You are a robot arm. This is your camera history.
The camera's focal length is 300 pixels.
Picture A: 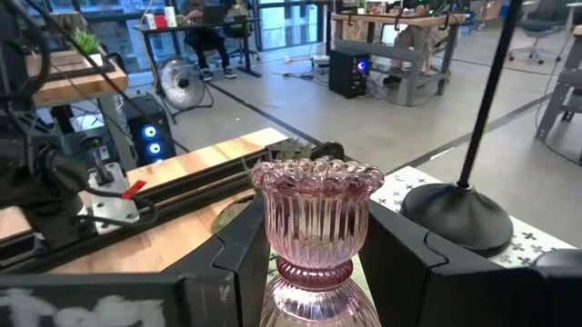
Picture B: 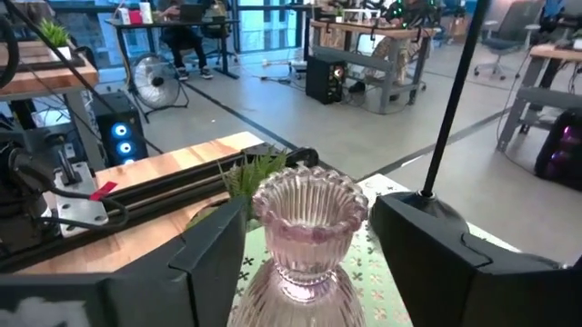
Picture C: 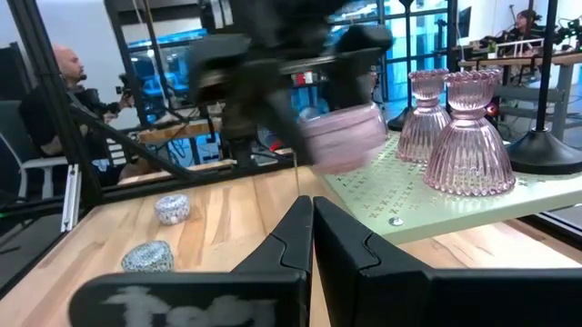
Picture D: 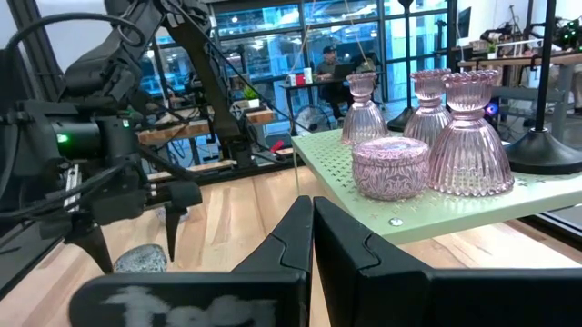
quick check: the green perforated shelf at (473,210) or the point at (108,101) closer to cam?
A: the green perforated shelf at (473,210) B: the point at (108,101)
A
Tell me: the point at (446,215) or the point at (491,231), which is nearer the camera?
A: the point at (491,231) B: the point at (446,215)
B
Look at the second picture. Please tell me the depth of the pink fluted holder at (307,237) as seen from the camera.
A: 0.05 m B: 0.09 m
B
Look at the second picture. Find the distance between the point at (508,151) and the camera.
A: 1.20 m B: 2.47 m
B
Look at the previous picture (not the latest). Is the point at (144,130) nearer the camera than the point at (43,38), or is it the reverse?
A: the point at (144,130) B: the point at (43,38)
B
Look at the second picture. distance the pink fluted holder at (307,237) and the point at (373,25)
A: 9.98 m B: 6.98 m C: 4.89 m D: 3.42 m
D
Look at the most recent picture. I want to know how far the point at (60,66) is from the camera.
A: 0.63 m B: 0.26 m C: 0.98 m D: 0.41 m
A
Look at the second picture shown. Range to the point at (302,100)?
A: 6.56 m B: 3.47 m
B
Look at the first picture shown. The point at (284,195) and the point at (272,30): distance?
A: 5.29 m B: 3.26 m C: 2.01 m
A
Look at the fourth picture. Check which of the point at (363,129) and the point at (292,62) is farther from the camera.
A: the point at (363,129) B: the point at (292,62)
B
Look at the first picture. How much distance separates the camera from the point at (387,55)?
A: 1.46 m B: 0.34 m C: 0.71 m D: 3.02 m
D
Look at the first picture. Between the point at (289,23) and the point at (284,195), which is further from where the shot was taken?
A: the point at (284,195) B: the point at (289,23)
B
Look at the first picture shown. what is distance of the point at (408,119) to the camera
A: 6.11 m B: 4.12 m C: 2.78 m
C
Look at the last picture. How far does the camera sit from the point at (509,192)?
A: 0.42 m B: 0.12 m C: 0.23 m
C
